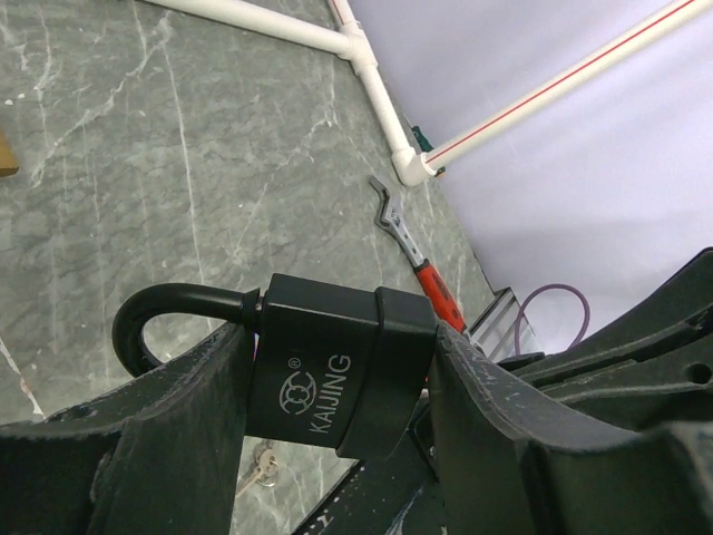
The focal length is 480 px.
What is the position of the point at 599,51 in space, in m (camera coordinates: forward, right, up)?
(0.481, 0.247, 0.219)

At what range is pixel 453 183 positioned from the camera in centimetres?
79.2

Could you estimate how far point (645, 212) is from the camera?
0.65 m

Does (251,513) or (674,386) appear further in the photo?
(251,513)

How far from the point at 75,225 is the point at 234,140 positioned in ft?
0.59

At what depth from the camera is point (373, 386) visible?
0.440ft

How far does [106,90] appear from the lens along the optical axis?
377 millimetres

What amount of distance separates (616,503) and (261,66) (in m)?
0.55

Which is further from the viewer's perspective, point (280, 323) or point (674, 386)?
point (674, 386)

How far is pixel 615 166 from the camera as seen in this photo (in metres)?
0.65

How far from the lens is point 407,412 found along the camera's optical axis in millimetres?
140

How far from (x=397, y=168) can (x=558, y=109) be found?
0.807 feet

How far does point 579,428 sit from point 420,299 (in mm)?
77

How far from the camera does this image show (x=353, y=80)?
660 mm

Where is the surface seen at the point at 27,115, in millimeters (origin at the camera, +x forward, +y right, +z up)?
(326, -223, 103)

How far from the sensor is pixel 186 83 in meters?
0.44

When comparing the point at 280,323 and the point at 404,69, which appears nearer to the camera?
the point at 280,323

